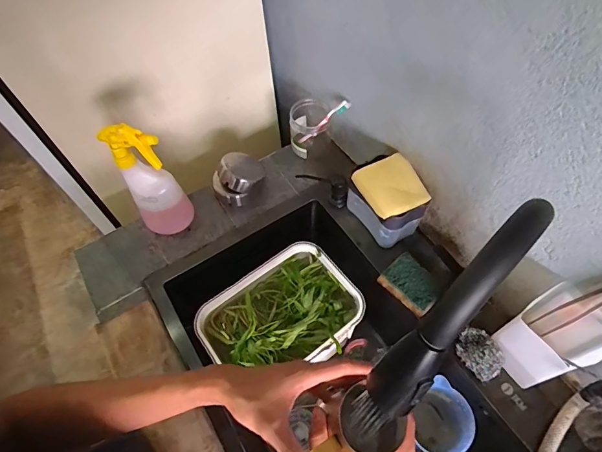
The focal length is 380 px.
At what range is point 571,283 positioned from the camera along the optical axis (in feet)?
1.683

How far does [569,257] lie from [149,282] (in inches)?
26.48

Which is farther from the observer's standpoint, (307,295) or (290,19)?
(290,19)

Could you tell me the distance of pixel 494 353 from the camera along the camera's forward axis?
1.906ft

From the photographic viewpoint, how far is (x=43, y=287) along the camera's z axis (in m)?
1.657

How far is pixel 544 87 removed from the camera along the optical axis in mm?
412

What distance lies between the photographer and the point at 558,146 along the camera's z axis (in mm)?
431

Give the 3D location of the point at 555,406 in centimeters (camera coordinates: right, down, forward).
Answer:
(38.4, 27.4, 57.8)

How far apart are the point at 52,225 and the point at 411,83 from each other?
6.303 feet

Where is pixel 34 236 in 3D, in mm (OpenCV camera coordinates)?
(-1281, 48, 1839)

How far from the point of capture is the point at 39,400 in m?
0.407

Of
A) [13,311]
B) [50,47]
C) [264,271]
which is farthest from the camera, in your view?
[13,311]

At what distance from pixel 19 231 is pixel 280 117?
1564 mm

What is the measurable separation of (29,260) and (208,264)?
1512 mm

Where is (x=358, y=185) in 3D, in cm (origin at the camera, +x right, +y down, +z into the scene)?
(10.2, -7.2, 67.8)

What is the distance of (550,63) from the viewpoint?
15.53 inches

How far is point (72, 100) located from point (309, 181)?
778 millimetres

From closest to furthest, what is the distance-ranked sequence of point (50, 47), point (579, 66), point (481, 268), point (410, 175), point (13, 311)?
point (481, 268) → point (579, 66) → point (410, 175) → point (50, 47) → point (13, 311)

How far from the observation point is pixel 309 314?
27.50 inches

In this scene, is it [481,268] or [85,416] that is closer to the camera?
[481,268]

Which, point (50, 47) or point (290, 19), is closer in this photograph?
point (290, 19)

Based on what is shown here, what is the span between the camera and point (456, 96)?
0.524m

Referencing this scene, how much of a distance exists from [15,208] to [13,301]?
0.547 metres
